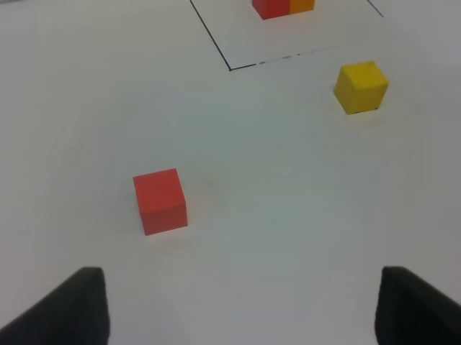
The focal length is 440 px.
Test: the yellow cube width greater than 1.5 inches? Yep
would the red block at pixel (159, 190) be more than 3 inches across Nope
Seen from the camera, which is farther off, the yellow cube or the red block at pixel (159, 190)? The yellow cube
